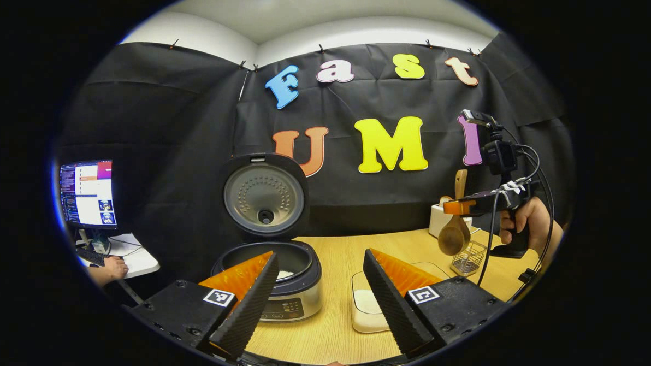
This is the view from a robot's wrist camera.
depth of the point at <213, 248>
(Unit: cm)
75.0 cm.
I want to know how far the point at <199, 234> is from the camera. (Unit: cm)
69.8 cm.
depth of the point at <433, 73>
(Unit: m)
0.609 m.
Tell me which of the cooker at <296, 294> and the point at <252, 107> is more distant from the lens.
The point at <252, 107>.
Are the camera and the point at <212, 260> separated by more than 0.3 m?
Yes.
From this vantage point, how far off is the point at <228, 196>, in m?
0.350 m.
